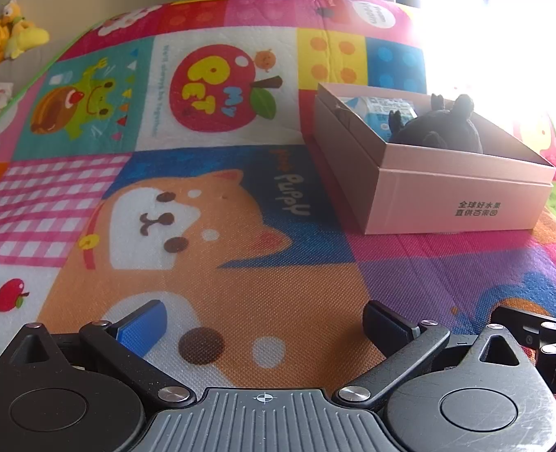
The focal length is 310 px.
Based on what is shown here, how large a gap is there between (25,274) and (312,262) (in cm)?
20.2

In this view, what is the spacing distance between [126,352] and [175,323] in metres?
0.075

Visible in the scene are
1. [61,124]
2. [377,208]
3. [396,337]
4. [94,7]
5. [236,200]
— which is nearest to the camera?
[396,337]

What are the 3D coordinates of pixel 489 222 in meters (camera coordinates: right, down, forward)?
(0.181, -0.003, 0.215)

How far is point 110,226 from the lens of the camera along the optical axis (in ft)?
0.690

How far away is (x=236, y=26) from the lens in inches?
13.99

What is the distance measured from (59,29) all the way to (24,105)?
38.10 inches

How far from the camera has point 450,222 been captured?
0.692 feet

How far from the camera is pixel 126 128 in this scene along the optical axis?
0.335 metres

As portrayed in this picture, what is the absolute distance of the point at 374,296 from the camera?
0.545ft

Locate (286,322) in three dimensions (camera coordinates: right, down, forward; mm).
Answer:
(5, 49, 151)

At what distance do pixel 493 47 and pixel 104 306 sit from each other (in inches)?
27.98

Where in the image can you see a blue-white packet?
(381, 108)

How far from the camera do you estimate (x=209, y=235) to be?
0.205 metres

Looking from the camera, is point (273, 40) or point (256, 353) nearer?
point (256, 353)

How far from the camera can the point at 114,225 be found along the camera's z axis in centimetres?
21.1

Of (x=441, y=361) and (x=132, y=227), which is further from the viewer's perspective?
(x=132, y=227)

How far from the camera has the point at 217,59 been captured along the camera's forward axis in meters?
0.354
